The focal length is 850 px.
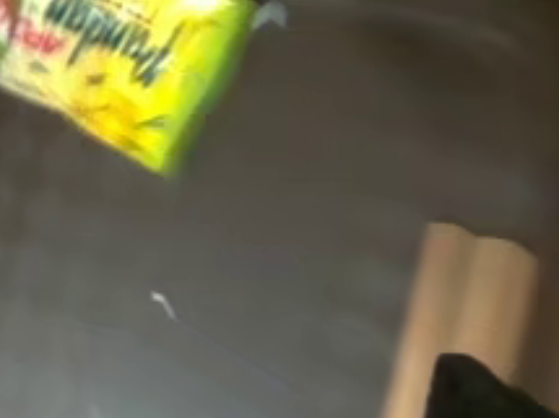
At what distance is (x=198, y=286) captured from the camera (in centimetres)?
25.4

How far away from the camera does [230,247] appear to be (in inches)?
9.97

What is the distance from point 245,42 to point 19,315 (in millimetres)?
109

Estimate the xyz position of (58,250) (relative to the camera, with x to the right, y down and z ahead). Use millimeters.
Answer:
(-69, 13, 257)

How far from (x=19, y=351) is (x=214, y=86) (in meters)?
0.102

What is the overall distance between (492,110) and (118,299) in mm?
121

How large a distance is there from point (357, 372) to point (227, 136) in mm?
76

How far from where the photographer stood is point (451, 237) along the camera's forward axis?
0.249 metres

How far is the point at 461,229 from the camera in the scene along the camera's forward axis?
24.8 cm

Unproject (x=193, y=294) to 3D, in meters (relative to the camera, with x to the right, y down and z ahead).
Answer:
(-0.026, 0.025, 0.254)

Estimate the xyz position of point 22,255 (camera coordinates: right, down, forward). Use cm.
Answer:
(-8.1, 1.5, 25.8)

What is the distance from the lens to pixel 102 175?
256 millimetres

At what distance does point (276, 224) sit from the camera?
252 mm

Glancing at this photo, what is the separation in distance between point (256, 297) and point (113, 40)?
0.088 metres

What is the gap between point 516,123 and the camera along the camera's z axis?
0.812 ft

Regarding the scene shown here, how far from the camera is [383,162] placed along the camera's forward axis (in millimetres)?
250

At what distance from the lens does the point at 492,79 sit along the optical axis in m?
0.248

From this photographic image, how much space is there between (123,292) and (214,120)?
0.192ft
